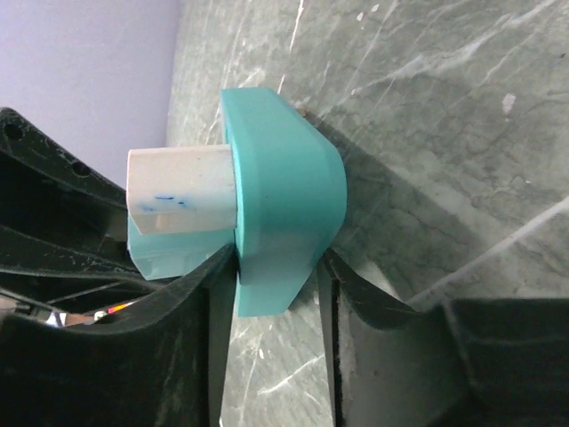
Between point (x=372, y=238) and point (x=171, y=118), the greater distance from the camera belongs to point (x=171, y=118).
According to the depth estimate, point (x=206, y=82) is 42.7 cm from the camera.
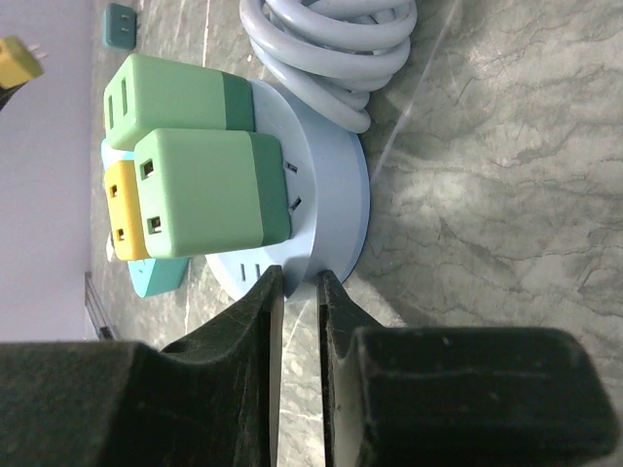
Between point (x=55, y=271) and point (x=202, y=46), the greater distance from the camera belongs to point (x=55, y=271).
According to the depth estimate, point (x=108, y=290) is 59.2 cm from the camera.
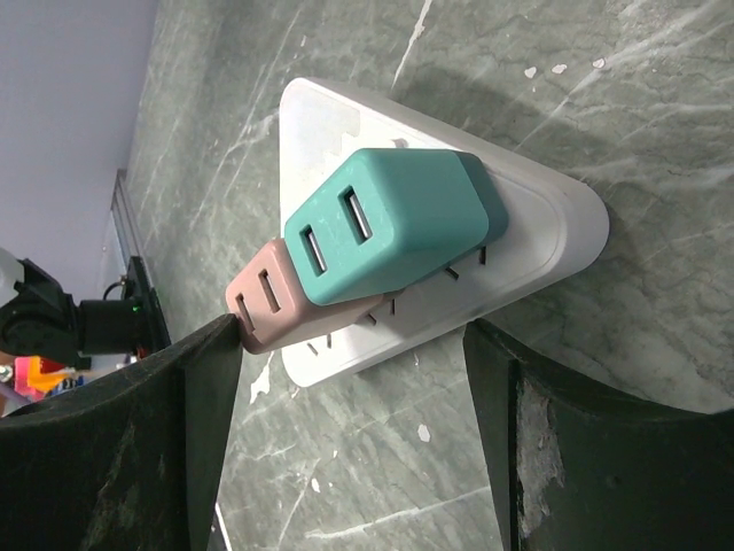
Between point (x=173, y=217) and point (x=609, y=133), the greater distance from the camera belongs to point (x=173, y=217).
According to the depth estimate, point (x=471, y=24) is 17.8 cm from the camera.
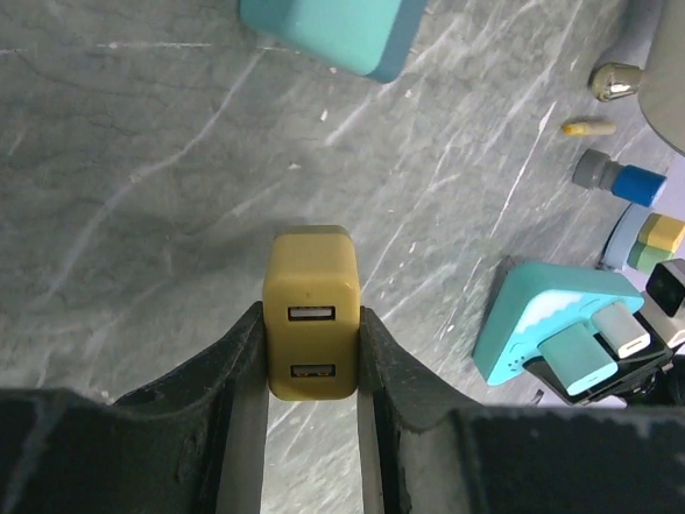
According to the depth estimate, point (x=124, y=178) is 12.1 cm from the camera.
